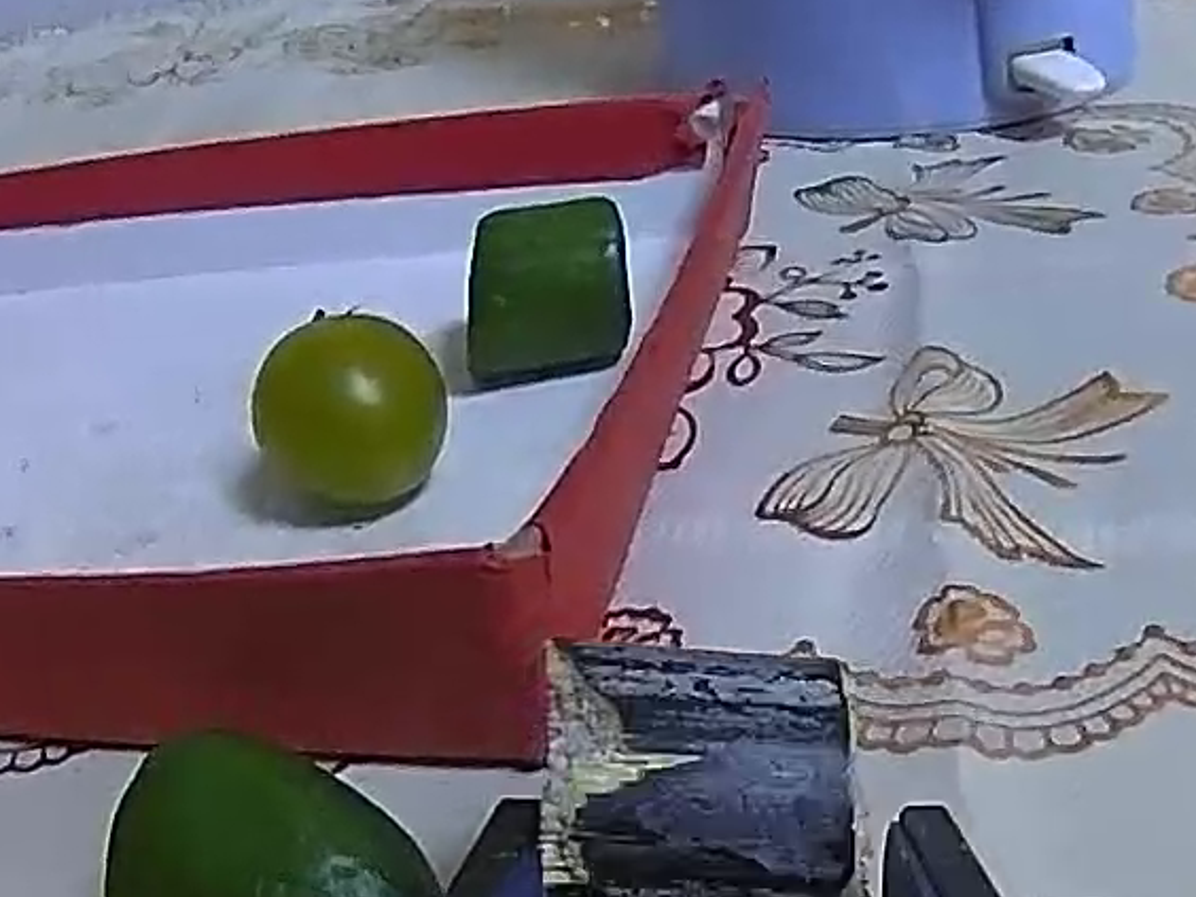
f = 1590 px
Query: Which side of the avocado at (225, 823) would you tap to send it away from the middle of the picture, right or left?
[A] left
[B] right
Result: [B] right
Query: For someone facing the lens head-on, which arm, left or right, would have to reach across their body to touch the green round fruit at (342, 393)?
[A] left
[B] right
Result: [A] left
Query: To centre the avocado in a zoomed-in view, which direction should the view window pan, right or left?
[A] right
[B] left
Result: [B] left
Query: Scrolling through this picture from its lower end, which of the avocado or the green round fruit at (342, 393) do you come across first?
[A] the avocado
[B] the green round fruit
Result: [A] the avocado
